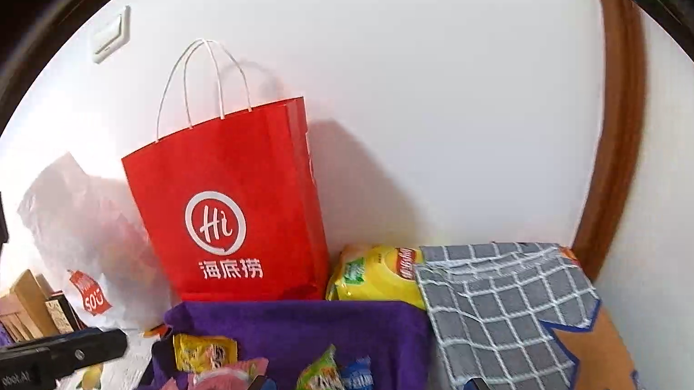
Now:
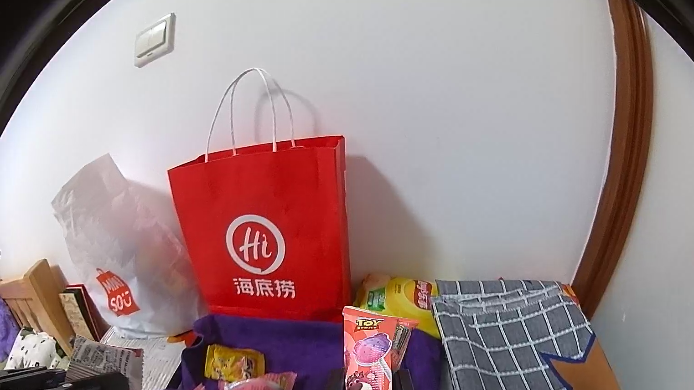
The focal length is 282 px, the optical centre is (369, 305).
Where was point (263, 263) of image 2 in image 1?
[225, 242]
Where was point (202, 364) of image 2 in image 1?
[173, 357]
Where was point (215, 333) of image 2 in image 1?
[187, 323]
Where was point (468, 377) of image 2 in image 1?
[459, 353]
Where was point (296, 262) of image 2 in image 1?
[259, 237]
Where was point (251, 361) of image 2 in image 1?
[221, 349]
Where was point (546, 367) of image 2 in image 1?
[549, 338]
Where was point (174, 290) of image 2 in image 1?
[143, 283]
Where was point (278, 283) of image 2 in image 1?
[244, 262]
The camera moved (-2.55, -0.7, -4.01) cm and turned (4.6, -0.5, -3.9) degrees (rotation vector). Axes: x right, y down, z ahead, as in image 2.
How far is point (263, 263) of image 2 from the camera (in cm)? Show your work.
In image 1: (225, 242)
Lens distortion: too large to triangulate
Depth ~ 34.1 cm
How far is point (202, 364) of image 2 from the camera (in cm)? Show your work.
In image 1: (173, 357)
Lens distortion: too large to triangulate
Depth ~ 33.8 cm
